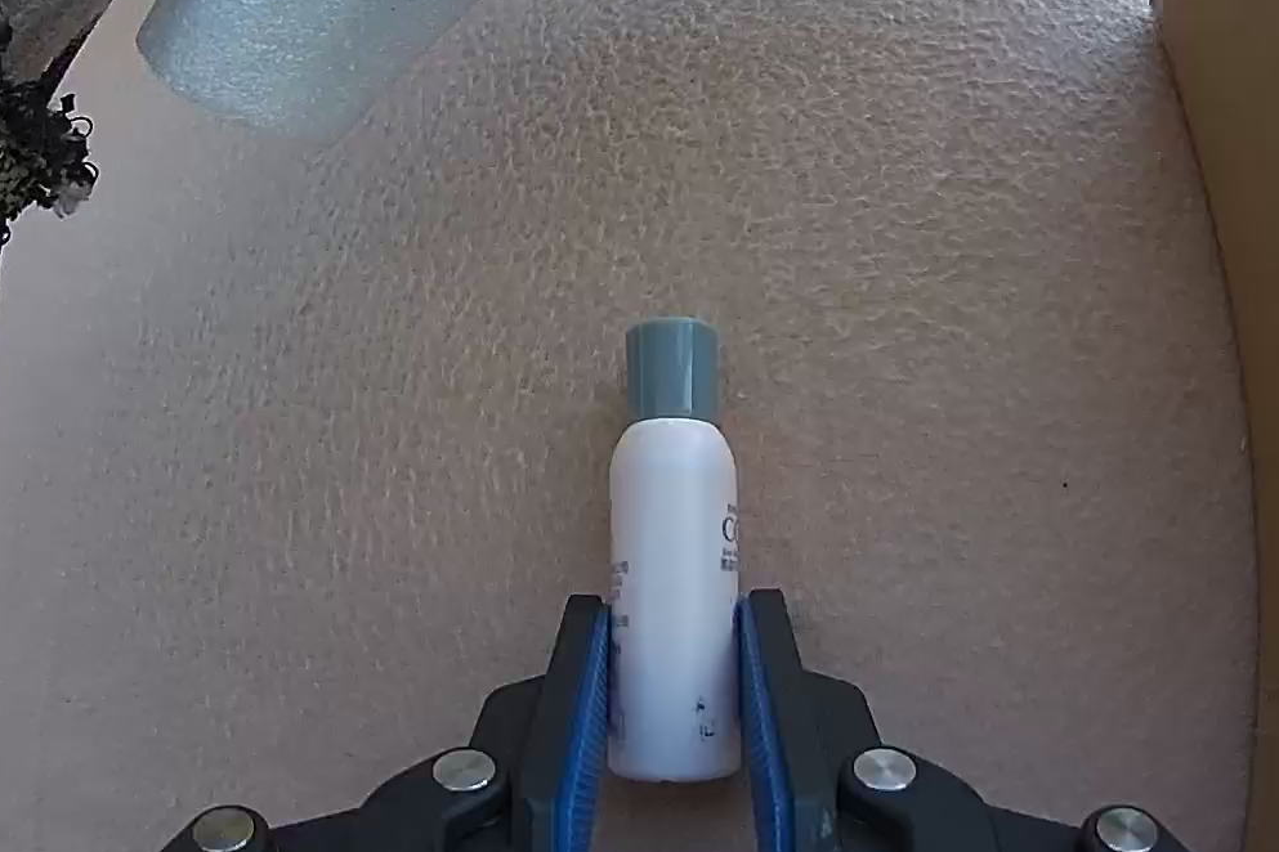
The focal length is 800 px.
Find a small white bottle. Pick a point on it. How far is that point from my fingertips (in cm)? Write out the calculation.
Where the fingertips would meet: pixel (678, 632), depth ~ 12.9 cm
Small white bottle: pixel (671, 465), depth ~ 11.7 cm
Ahead = object depth - fingertip depth = 11.7 - 12.9 = -1.2 cm
Right of the fingertips ~ -0.1 cm
Down from the fingertips ~ -2.9 cm
Total distance = sqrt(ahead**2 + right**2 + down**2) = sqrt((-1.2)**2 + (-0.1)**2 + (-2.9)**2) = 3.1 cm
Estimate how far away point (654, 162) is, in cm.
15.5
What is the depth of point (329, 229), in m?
0.17
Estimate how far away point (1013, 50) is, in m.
0.15
